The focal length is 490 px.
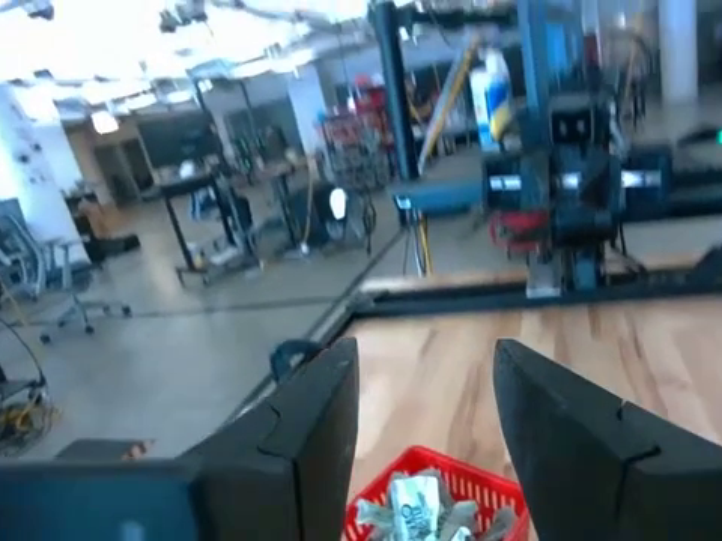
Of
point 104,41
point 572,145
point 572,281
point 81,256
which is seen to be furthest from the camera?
point 81,256

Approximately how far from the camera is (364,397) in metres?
0.58

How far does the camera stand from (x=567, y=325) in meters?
0.63

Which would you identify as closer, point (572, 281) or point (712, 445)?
point (712, 445)

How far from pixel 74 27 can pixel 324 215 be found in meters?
2.30

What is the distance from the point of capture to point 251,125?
13.685 feet

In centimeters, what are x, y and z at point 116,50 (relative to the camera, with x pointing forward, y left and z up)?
(387.8, 190.3, 172.0)

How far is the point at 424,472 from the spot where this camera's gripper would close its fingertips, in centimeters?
29.8

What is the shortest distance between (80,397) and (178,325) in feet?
2.91

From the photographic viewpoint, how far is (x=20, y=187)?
400.8cm

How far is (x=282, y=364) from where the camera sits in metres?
0.69

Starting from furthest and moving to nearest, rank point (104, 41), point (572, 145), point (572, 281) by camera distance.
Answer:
point (104, 41), point (572, 281), point (572, 145)

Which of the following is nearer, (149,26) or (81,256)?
(149,26)

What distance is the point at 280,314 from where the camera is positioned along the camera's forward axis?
337.6 centimetres

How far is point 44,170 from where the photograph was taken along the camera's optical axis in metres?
4.13

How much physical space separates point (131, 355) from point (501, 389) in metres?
3.52

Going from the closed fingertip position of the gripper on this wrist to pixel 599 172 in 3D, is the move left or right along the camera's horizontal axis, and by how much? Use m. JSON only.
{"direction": "right", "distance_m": 0.223}

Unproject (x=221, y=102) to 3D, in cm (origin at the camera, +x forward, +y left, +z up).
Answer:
(413.7, 115.9, 140.3)

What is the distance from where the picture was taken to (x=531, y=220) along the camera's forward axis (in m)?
0.52

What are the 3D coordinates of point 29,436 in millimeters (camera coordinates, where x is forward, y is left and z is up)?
(2495, 1662, -836)

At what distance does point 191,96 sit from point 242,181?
799mm

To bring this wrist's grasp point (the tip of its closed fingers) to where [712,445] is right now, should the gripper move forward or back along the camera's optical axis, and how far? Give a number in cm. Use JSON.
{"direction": "back", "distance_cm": 4.9}

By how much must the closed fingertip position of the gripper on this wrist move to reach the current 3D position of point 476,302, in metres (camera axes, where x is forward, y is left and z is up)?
(0.627, -0.161, -0.029)

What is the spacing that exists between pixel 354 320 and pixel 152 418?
1982 mm

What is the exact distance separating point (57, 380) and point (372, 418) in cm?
321.2

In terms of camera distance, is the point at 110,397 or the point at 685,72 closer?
the point at 110,397

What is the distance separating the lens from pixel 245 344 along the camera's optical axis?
3.00 meters
